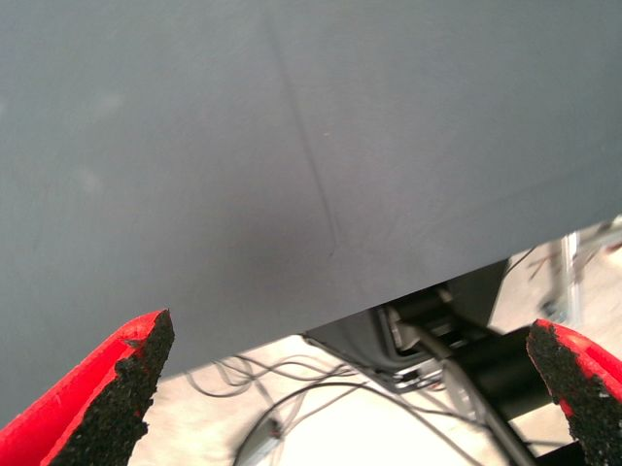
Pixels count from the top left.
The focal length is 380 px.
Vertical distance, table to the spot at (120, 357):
10 inches
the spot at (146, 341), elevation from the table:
10 inches
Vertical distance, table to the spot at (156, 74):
0 inches
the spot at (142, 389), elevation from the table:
10 inches
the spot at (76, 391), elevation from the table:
10 inches
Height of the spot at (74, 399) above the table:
10 inches
